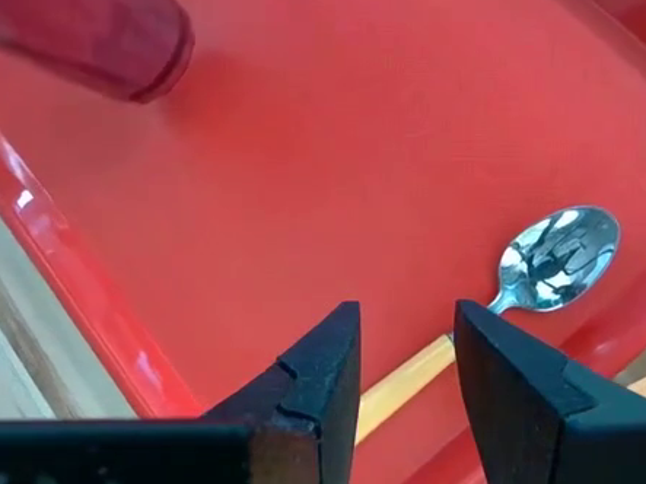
fingertips to the handle at (x=403, y=379) under 25 cm? True or false?
true
